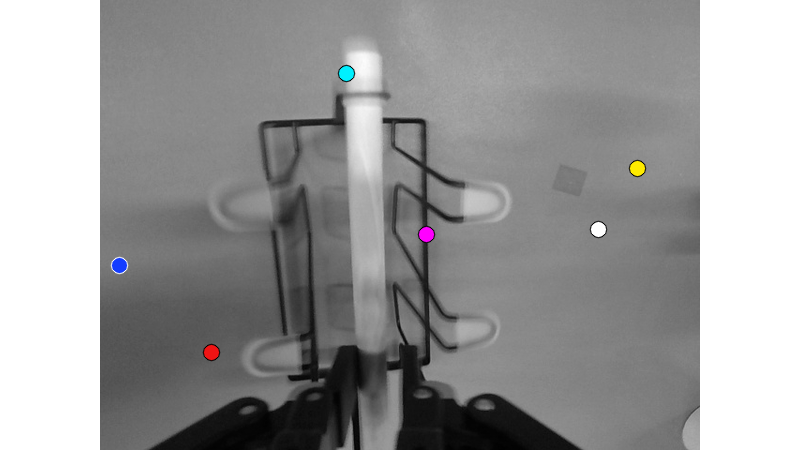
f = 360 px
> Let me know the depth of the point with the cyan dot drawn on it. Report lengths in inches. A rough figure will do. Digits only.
5
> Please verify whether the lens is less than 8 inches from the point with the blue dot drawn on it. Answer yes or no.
No.
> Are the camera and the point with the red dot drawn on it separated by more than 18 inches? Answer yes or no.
No.
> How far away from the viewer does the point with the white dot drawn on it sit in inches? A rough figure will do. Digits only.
14
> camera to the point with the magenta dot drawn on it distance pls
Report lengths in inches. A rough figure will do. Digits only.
13
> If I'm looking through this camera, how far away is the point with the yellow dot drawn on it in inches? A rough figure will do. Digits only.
14
